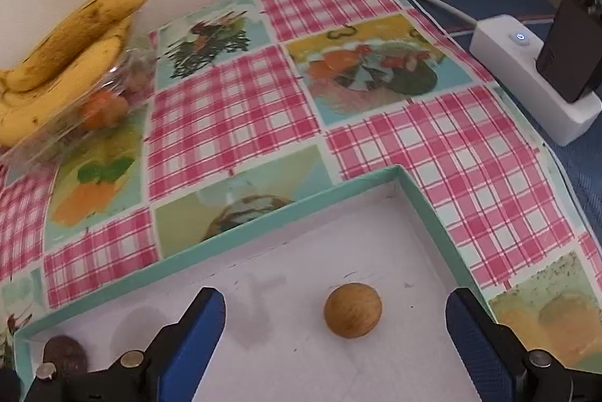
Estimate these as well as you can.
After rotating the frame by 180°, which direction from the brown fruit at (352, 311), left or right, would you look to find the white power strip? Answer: left
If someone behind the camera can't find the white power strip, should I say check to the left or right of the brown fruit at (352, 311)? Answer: right
